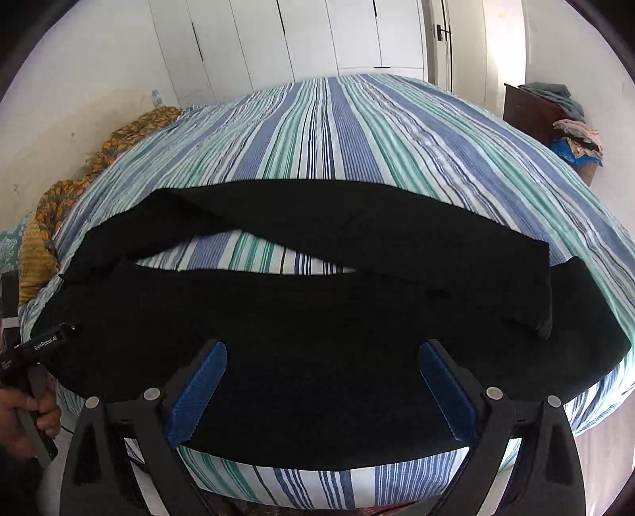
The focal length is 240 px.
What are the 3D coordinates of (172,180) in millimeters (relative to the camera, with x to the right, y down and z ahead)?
(-362, -224, 483)

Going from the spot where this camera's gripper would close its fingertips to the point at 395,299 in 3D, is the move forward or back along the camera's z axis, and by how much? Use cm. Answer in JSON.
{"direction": "forward", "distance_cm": 5.2}

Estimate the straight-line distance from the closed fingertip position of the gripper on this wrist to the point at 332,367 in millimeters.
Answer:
33

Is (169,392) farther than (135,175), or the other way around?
(135,175)

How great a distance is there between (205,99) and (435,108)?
2254 mm

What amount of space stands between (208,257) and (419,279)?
0.234m

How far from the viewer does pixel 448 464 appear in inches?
4.07

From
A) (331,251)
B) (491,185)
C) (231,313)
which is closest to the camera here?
(231,313)

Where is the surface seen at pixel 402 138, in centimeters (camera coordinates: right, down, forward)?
(15.1, -25.3, 39.2)

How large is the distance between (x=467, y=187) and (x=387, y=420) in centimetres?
30.5

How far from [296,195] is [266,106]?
806mm

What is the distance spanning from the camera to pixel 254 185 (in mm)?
316

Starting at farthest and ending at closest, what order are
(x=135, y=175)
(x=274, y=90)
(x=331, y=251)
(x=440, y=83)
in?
(x=440, y=83) > (x=274, y=90) > (x=135, y=175) > (x=331, y=251)

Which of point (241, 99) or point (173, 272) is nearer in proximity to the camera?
point (173, 272)

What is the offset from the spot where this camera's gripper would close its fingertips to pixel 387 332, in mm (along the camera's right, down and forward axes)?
(44, 5, 33)

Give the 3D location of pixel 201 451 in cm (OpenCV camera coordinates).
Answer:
(-8.4, 12.4, 12.1)

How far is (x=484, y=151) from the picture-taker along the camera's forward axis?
0.338 m

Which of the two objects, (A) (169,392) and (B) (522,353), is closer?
(A) (169,392)

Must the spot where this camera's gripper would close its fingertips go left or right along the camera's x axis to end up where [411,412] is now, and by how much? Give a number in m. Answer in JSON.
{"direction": "right", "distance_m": 0.052}

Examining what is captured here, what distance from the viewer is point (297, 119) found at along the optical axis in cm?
56.3

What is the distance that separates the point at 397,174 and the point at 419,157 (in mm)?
69

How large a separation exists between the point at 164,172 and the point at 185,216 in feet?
1.192

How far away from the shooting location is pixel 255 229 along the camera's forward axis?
0.284m

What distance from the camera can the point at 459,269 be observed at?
0.190m

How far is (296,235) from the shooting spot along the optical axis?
26.5 centimetres

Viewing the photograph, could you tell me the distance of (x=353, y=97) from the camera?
0.673m

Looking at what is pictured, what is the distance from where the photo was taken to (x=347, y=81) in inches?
38.96
